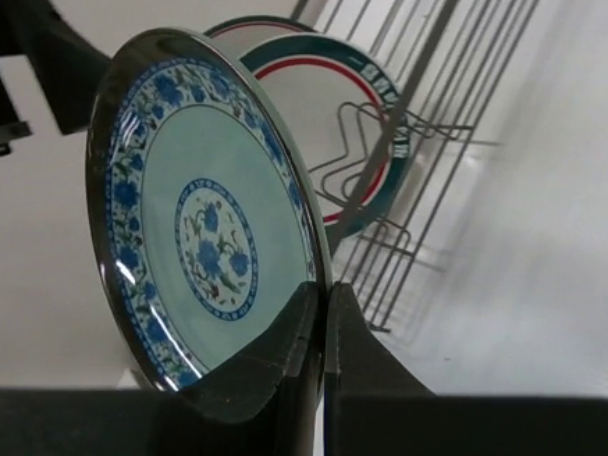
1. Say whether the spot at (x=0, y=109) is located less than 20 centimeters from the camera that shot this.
no
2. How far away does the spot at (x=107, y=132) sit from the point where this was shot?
20.6 centimeters
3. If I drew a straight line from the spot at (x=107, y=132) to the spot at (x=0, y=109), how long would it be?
15.9 centimeters
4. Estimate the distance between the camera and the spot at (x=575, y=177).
35.1 centimeters
